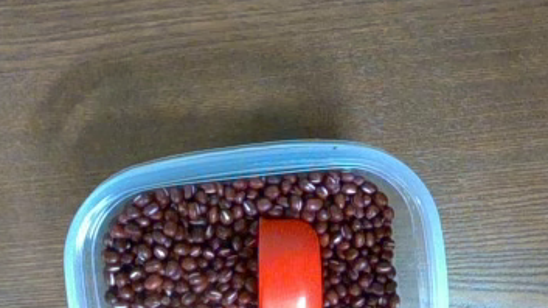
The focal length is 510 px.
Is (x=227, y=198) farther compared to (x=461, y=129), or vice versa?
(x=461, y=129)

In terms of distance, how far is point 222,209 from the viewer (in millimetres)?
230

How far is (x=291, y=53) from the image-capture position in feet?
0.931

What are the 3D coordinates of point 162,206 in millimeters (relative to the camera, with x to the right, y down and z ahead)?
(-49, 23, 224)

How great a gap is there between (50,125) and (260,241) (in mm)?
144

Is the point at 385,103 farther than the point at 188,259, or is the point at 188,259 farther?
the point at 385,103

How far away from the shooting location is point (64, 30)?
28.2 cm

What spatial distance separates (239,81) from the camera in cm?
28.3

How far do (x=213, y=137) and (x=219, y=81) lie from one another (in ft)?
0.103

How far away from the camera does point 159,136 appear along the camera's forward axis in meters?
0.282

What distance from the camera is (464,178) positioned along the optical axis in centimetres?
28.6

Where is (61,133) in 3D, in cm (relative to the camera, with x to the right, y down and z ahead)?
(-11.8, -1.2, 28.2)

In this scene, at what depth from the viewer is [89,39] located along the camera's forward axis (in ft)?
0.926

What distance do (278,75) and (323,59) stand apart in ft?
0.087

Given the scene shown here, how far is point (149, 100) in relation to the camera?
28.3 cm

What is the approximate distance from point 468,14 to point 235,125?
0.145 metres

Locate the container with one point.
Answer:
(418, 249)
